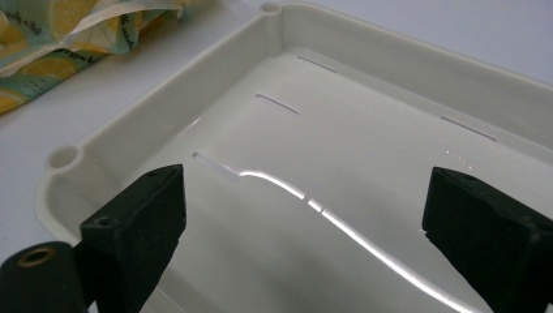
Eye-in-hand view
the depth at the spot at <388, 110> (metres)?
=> I'd say 0.195 metres.
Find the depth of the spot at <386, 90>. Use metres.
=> It's 0.206 metres away.
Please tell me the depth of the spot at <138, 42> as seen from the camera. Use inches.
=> I'd say 9.5 inches.
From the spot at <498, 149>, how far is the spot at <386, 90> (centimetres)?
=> The distance is about 7.9 centimetres.
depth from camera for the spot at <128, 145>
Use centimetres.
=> Estimated at 15.5 centimetres.
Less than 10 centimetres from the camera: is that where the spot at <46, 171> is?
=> No.
